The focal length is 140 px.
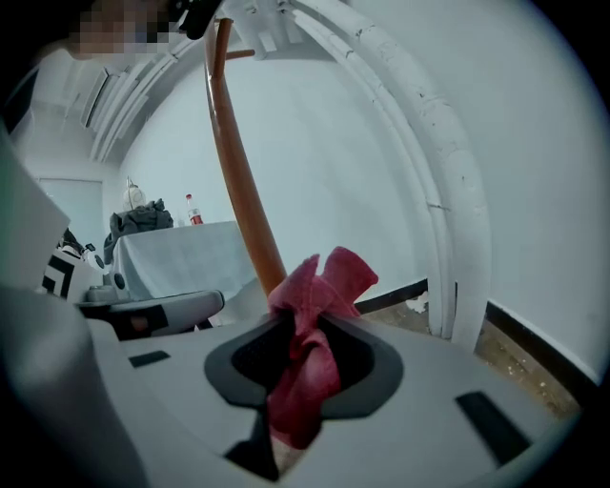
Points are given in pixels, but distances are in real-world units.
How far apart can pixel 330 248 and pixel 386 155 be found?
1.573 ft

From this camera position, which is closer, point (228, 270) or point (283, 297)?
point (283, 297)

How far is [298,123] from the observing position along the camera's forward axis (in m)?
0.55

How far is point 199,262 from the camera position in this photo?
41.8 cm

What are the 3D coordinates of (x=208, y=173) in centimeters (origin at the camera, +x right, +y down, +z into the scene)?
(-55.7, -35.0, 64.2)

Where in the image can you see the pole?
(242, 195)

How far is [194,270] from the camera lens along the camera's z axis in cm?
39.6

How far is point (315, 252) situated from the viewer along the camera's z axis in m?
0.65

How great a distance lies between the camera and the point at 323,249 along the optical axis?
643mm

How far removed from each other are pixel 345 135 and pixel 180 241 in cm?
73.8

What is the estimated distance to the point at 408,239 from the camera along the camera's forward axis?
58.8 cm

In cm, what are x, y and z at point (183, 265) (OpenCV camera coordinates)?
(-39.6, 8.3, 35.7)

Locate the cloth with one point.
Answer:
(320, 287)

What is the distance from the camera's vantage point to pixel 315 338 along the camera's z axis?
0.293 feet

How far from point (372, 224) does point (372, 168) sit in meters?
0.24

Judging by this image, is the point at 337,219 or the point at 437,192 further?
the point at 337,219

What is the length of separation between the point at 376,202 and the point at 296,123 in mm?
504

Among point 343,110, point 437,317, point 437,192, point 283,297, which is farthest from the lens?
point 343,110

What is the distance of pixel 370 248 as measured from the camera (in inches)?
24.31
